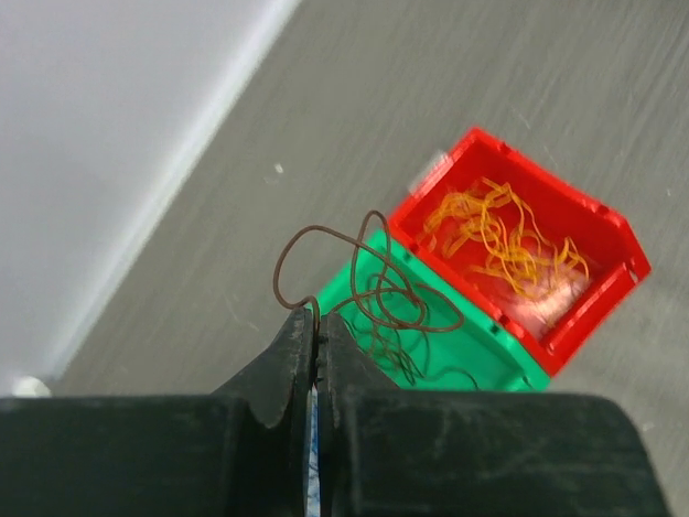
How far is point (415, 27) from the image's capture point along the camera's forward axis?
548 millimetres

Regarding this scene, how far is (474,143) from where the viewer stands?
1.343 feet

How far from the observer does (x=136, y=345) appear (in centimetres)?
52.5

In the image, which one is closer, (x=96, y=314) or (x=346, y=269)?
(x=346, y=269)

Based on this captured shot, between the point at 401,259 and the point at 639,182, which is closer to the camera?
the point at 401,259

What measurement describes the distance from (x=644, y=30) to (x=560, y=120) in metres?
0.122

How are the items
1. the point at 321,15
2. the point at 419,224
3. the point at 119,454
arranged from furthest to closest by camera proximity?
the point at 321,15 → the point at 419,224 → the point at 119,454

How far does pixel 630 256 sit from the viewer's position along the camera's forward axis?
1.242 ft

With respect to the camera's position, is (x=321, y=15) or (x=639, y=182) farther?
(x=321, y=15)

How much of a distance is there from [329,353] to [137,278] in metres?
0.504

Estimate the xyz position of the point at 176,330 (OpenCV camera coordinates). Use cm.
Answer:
(-18.6, 7.9, 51.7)

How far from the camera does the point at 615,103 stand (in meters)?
0.468

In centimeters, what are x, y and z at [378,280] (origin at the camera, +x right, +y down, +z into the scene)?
(3.0, 2.0, 43.9)

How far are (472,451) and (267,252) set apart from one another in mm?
492

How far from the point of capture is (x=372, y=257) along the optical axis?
40.7cm

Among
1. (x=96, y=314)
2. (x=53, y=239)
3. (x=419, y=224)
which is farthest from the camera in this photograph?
(x=96, y=314)

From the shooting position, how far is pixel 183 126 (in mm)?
566

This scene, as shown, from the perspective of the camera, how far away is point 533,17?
51.4 cm

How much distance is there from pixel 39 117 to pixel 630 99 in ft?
1.809

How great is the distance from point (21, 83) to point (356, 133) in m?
0.320

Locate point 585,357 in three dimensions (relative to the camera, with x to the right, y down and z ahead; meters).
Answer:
(0.205, 0.085, 0.414)

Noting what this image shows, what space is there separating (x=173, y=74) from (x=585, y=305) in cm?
47.3

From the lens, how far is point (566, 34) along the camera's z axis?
499 mm
